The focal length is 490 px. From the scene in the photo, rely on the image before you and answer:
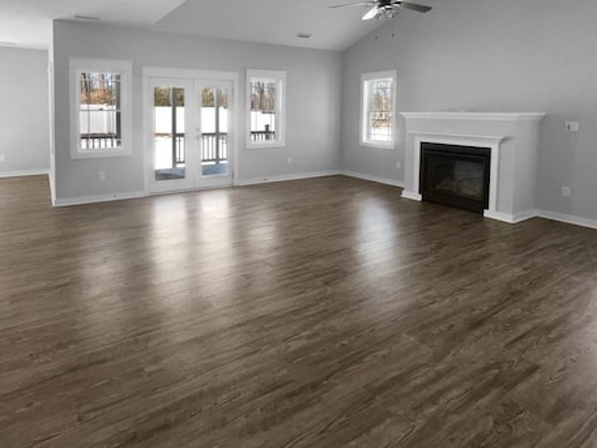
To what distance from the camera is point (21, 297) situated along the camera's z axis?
3728mm

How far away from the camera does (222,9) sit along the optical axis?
24.2 feet

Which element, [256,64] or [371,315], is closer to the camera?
[371,315]

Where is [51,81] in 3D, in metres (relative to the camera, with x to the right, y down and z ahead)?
(-3.88, -2.24, 7.56)

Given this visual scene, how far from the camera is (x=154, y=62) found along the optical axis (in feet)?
25.6

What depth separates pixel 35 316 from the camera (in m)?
3.39

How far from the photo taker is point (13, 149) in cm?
991

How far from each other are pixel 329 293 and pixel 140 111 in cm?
537

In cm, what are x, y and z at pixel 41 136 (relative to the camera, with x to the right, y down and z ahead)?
(-541, -184, 1015)

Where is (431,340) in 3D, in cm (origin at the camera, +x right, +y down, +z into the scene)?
(83, 72, 312)

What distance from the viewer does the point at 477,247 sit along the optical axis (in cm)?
520

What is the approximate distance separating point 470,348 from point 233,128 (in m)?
6.80

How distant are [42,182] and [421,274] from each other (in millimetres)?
7816

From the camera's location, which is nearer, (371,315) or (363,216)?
(371,315)

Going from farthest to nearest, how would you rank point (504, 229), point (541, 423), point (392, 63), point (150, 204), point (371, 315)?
point (392, 63)
point (150, 204)
point (504, 229)
point (371, 315)
point (541, 423)

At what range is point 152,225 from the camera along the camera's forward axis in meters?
6.07

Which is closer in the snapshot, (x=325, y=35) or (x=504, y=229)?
(x=504, y=229)

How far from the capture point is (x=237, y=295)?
3.81 metres

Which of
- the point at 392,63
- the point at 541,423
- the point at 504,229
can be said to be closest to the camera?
the point at 541,423

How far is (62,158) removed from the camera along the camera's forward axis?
23.6 ft

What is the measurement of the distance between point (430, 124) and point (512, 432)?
18.6 ft

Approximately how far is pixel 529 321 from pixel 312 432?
6.38 feet

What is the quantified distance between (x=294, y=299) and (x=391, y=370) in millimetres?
1143
